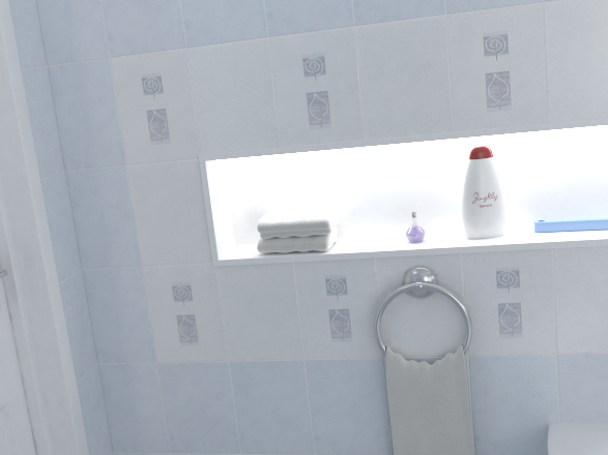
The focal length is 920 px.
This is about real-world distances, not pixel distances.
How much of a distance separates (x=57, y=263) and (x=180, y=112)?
2.01 ft

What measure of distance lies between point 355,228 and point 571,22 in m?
0.89

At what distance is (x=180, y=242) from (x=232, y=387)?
1.67 ft

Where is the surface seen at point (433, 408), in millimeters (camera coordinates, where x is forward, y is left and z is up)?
(2787, -390, -550)

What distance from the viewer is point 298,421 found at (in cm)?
296

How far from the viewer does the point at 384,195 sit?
9.64ft

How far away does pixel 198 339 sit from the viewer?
2.97 m

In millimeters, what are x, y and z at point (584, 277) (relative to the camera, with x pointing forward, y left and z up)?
(2678, -796, -145)

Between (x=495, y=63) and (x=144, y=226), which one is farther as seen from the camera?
(x=144, y=226)

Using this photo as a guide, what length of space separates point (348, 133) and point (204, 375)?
930 mm

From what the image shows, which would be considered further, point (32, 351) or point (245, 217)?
point (245, 217)

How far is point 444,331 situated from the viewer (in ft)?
9.18

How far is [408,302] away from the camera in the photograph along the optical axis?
2799 mm

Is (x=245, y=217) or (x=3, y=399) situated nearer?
(x=3, y=399)

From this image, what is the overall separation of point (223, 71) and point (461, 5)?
70 centimetres

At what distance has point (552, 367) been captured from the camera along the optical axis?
2754mm

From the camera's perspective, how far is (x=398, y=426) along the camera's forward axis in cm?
282

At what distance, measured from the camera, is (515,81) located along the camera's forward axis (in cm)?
260

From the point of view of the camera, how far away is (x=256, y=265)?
9.42ft

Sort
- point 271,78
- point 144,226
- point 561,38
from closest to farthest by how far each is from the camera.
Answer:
point 561,38, point 271,78, point 144,226

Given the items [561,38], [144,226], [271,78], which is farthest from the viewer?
[144,226]

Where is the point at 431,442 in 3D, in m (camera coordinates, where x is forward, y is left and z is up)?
(2.81, -0.39, -0.66)

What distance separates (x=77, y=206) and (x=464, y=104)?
4.12ft
